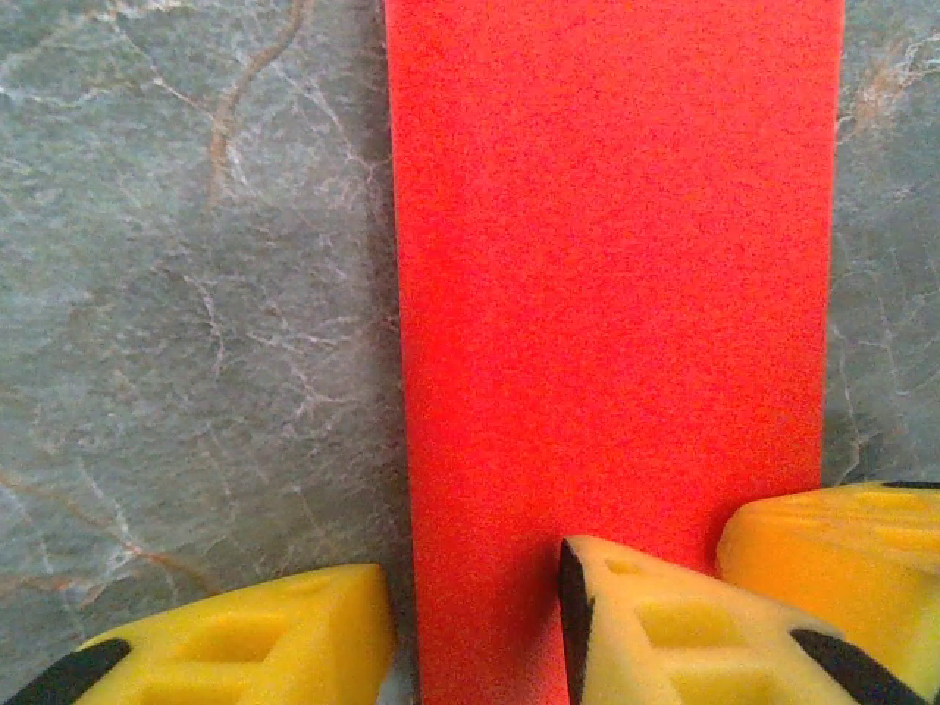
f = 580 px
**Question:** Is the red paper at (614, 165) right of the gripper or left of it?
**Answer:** right

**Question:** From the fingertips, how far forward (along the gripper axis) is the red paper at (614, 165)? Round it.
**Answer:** 3 centimeters

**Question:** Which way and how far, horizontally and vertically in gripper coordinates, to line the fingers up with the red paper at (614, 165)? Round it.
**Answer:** 2 centimeters right, then 6 centimeters up

